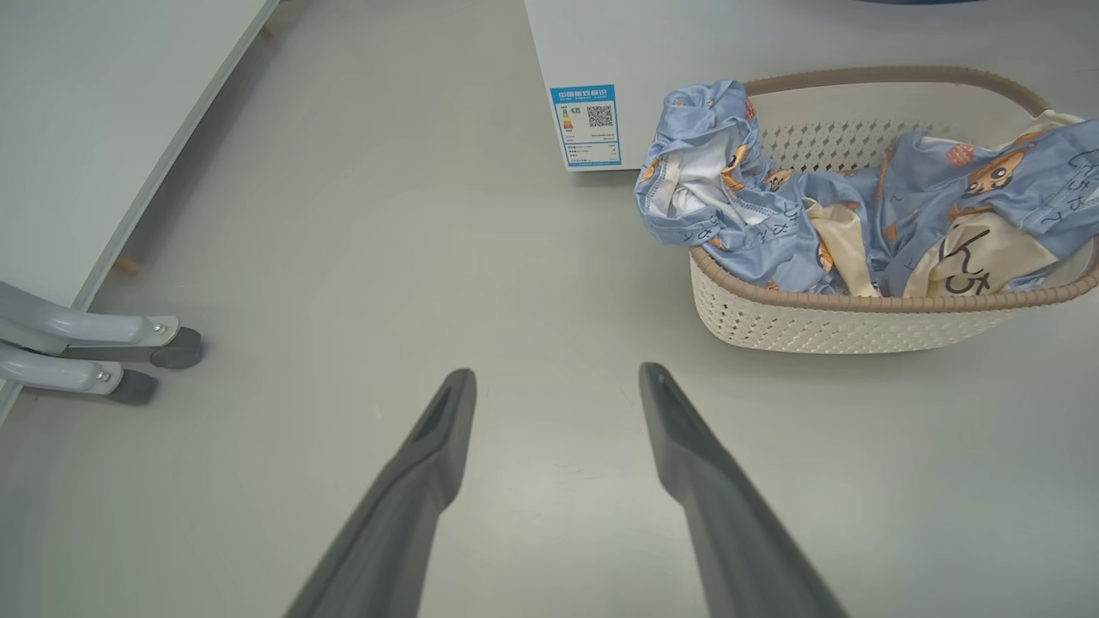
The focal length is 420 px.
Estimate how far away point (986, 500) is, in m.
0.33
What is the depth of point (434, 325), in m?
0.52
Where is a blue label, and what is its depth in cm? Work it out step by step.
Pixel: (585, 124)
Endpoints: (558, 128), (617, 123)
Size in the image = √((617 − 558)² + (128 − 123)²) = 59 px
True size ≈ 6.5 cm
Depth = focal length × true size / size in the image = 420 × 6.5 / 59 = 46.3 cm
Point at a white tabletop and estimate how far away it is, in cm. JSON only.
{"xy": [102, 111], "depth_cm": 57.6}
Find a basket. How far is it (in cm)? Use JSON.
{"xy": [859, 302], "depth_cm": 27.4}
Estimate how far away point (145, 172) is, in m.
0.64
